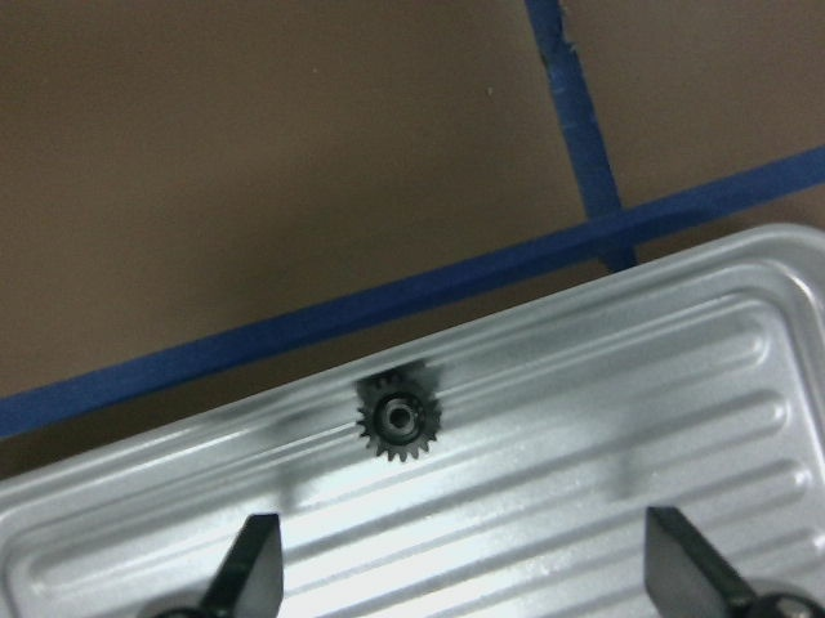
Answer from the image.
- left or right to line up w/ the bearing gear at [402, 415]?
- Left, I think.
